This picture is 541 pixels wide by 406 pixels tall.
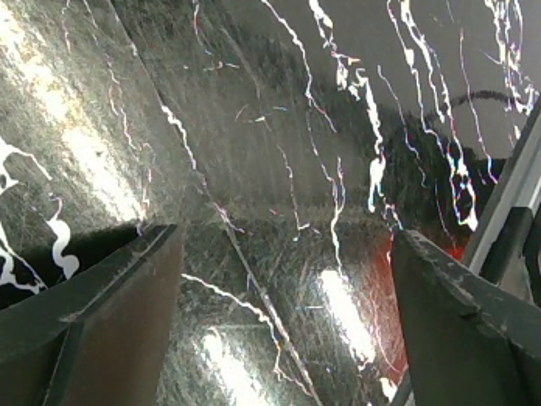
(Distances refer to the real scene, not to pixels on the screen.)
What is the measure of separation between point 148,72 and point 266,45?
0.153 ft

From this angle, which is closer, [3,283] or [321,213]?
[3,283]

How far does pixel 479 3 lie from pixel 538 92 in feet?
0.345

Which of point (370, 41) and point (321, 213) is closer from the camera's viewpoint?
point (321, 213)

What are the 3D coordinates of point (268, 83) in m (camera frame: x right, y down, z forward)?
(-0.001, -0.037, 0.184)

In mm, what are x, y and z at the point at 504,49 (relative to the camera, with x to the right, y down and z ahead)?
(135, -89, 340)

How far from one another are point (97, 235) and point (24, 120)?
30 millimetres

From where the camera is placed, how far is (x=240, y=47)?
17.5cm

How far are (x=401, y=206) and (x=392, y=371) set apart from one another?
0.216ft

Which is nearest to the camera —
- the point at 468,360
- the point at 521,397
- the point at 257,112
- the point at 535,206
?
the point at 521,397

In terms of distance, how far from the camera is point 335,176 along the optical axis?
21.1 centimetres

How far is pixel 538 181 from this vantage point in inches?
14.55

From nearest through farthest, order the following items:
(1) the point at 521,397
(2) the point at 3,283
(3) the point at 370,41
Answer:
1. (1) the point at 521,397
2. (2) the point at 3,283
3. (3) the point at 370,41

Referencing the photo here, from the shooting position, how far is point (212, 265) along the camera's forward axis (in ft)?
0.550

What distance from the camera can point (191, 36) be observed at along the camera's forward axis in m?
0.160

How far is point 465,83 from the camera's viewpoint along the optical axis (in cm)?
29.7

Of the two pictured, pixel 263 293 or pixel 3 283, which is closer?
pixel 3 283

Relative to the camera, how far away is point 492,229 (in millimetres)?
327

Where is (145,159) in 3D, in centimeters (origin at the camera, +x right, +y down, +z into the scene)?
(-3.1, -1.1, 15.0)

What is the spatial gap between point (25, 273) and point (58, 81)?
41 millimetres

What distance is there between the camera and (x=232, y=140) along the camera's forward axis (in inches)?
6.81

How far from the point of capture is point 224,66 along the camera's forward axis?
0.557 ft

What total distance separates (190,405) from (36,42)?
0.322ft
